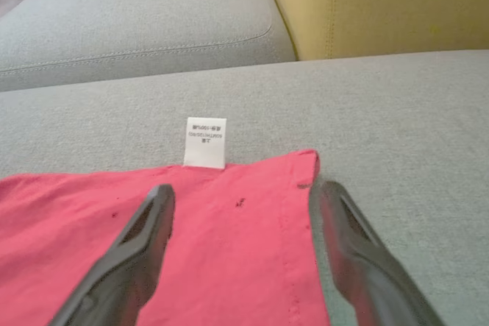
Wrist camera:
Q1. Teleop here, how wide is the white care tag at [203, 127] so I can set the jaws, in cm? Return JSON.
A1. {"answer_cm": 2.5}

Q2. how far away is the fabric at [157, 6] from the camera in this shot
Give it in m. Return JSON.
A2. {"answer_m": 0.596}

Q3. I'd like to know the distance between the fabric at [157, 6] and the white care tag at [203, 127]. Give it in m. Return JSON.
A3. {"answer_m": 0.453}

